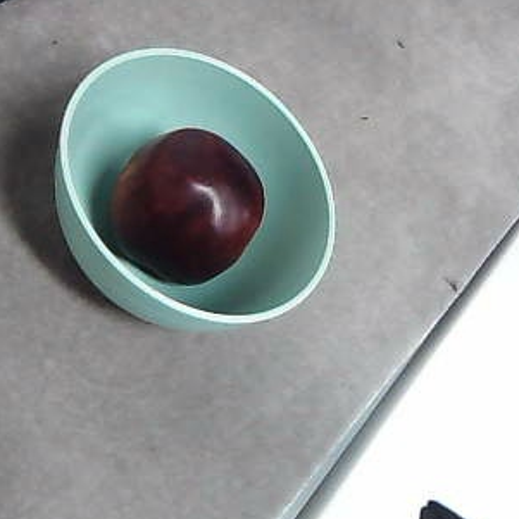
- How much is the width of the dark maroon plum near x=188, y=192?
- 5.7 centimetres.
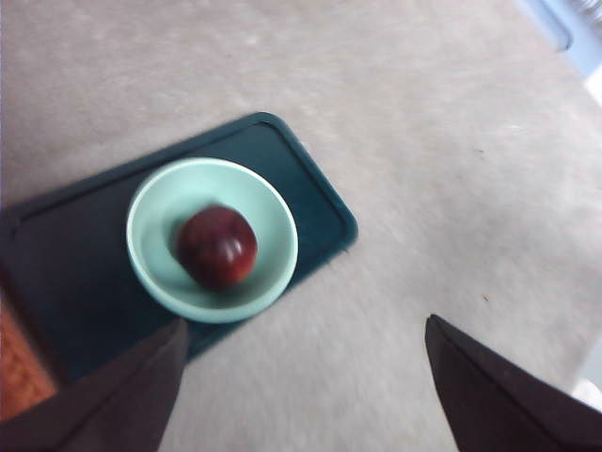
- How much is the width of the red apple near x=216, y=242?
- 5.9 centimetres.
